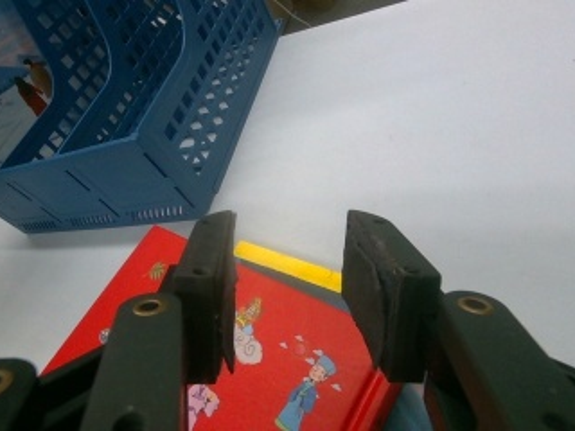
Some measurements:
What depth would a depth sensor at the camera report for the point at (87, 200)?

About 316 mm

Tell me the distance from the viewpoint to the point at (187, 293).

About 71 mm

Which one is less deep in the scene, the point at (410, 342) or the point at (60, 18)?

The point at (410, 342)

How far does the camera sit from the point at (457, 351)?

About 64 mm

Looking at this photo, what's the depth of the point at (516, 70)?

About 273 mm

